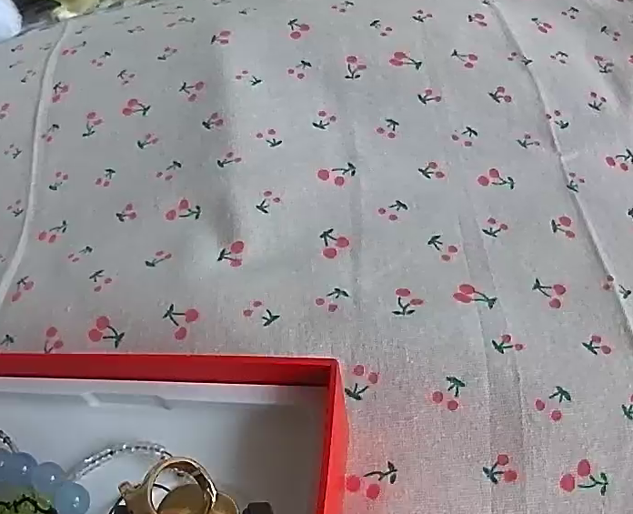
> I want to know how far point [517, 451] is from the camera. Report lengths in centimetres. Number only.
18.2
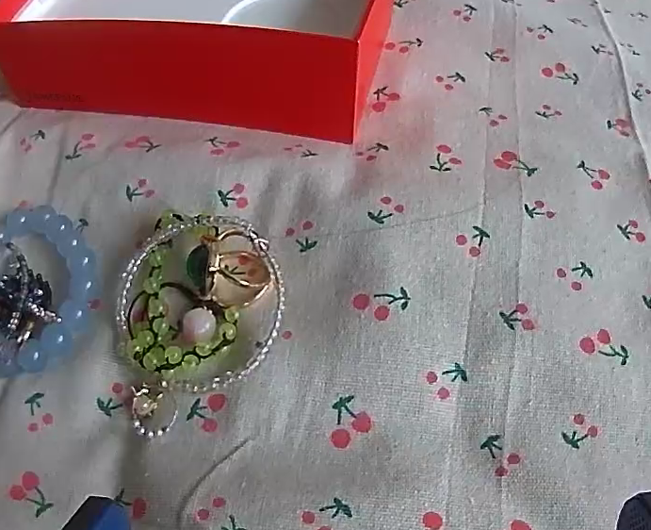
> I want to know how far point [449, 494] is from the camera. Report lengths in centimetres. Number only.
15.6
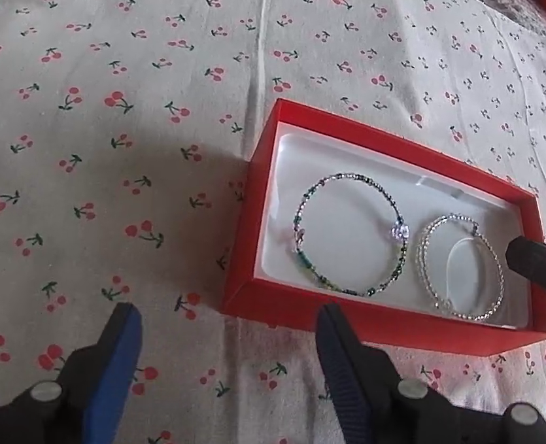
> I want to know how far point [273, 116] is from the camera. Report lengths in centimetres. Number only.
18.0
